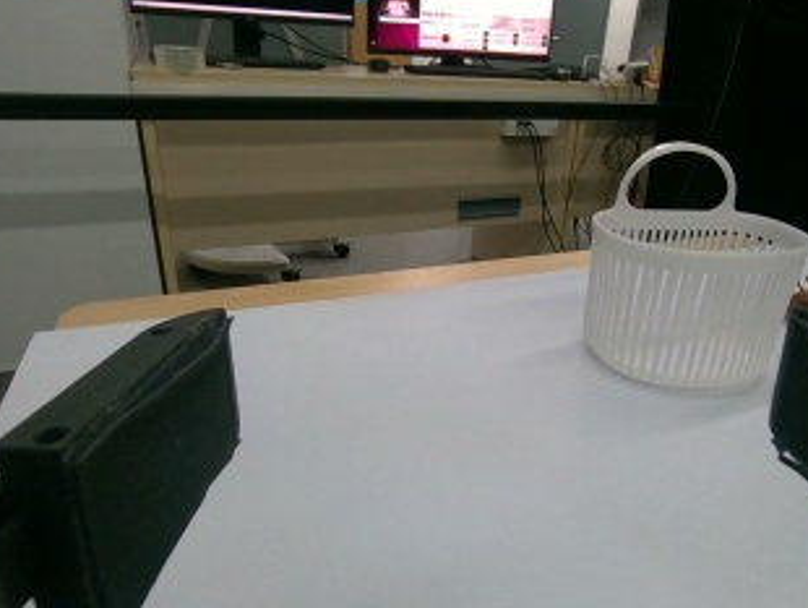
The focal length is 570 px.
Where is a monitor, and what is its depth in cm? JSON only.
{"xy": [457, 22], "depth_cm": 175.3}
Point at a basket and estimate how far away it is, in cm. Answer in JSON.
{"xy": [694, 272], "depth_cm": 32.2}
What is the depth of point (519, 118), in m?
1.276
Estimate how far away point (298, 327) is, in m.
0.416
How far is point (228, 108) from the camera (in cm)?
103.6
